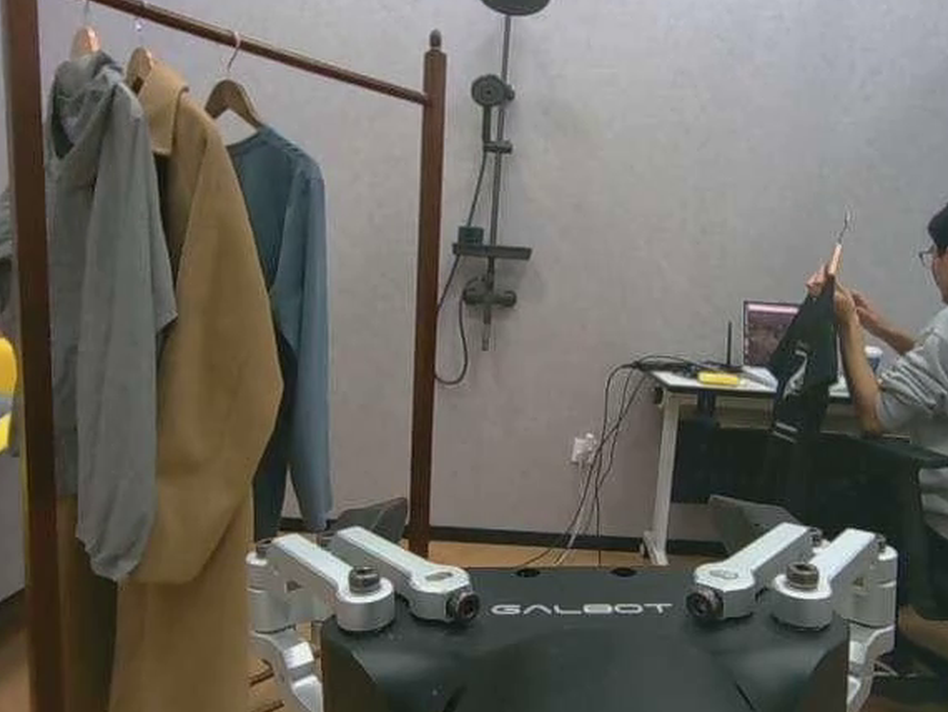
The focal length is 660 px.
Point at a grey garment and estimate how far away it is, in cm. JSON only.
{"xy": [108, 301], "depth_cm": 89.2}
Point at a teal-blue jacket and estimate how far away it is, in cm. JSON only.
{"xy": [293, 308], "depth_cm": 107.3}
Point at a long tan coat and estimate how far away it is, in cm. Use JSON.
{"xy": [200, 385], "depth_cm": 91.6}
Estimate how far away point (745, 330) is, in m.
2.256
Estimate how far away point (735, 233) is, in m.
2.426
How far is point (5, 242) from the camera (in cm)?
105.2
